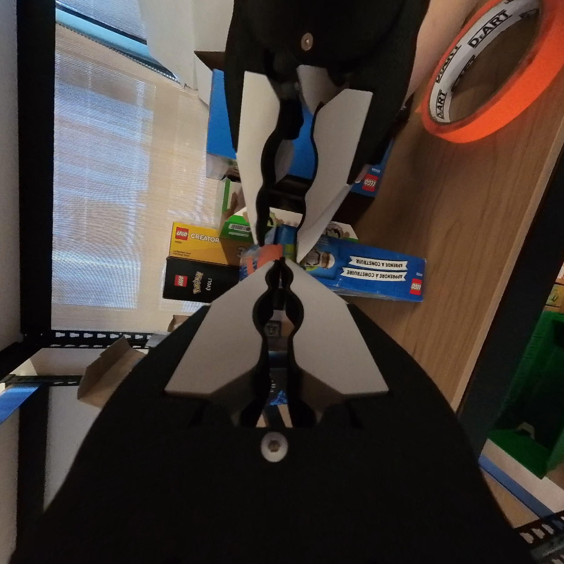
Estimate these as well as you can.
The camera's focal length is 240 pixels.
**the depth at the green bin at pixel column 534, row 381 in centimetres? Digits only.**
51.7

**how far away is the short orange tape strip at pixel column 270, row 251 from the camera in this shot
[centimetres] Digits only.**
18.6

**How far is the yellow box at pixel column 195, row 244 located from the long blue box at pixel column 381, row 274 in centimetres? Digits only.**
33.2

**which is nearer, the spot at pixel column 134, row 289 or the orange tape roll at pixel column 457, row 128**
orange tape roll at pixel column 457, row 128

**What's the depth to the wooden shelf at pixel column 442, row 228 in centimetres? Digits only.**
22.3

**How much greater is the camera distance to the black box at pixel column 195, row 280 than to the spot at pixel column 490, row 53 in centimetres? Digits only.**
22.6

